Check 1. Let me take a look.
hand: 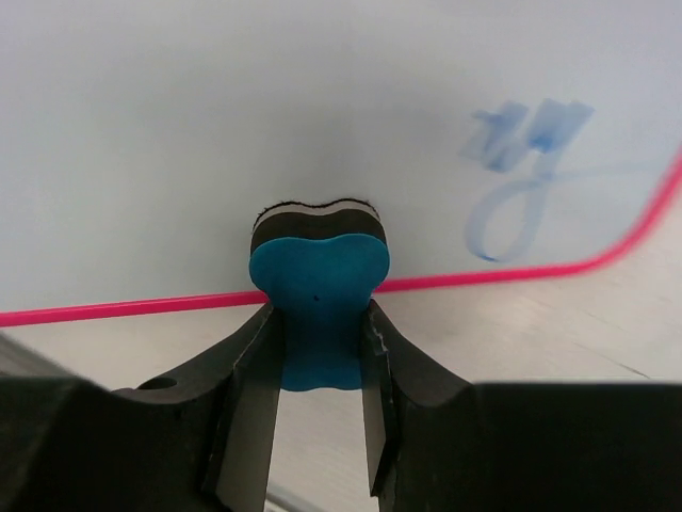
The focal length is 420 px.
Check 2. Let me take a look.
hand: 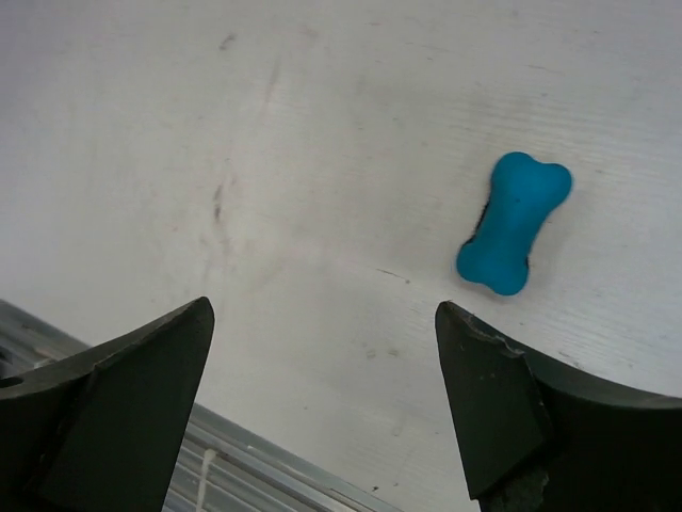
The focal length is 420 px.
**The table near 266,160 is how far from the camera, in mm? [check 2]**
288 mm.

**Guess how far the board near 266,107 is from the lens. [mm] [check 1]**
176 mm.

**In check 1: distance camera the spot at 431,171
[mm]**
170 mm.

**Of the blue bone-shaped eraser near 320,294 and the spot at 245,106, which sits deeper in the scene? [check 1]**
The spot at 245,106.

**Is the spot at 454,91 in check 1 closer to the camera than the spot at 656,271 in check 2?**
Yep.

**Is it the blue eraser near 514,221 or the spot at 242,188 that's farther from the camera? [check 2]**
The spot at 242,188.

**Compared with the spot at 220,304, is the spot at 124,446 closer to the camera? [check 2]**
Yep.

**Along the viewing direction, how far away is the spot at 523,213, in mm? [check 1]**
167 mm.

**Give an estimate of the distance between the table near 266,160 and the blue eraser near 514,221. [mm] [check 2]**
166 mm.

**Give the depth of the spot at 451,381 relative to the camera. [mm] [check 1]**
78 mm.

